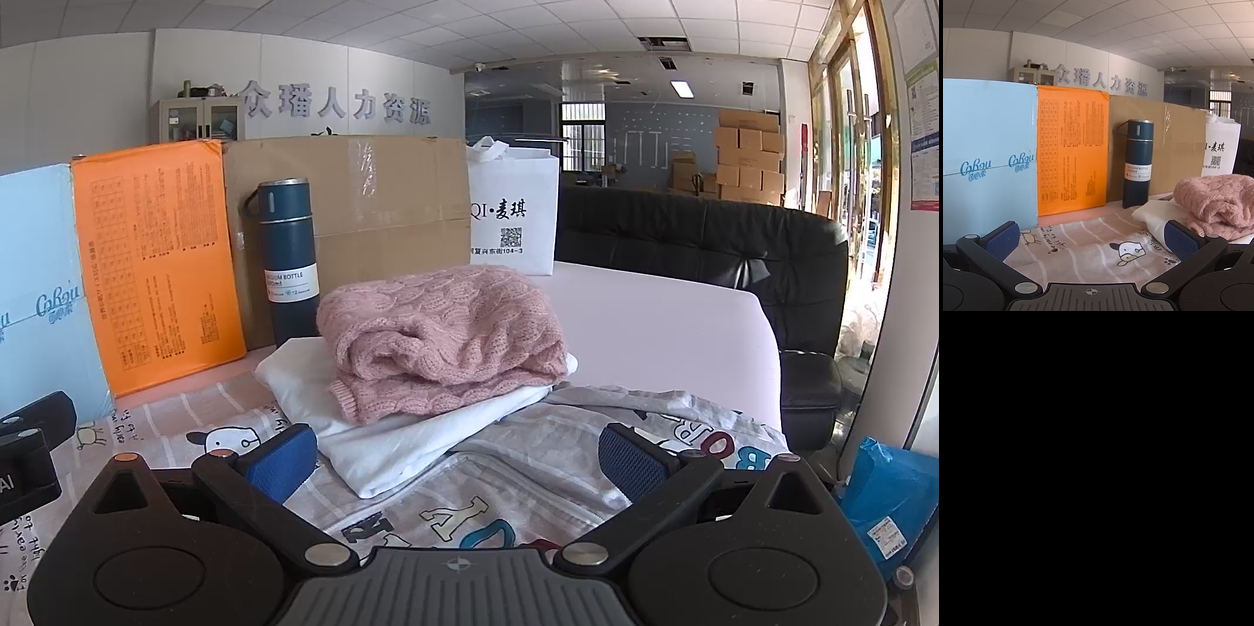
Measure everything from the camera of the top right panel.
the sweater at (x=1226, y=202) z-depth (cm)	31.0
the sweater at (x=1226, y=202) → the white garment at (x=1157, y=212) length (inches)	5.3
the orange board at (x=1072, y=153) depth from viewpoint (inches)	19.9
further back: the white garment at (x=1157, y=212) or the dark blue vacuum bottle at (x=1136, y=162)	dark blue vacuum bottle
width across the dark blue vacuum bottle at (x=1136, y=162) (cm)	6.5
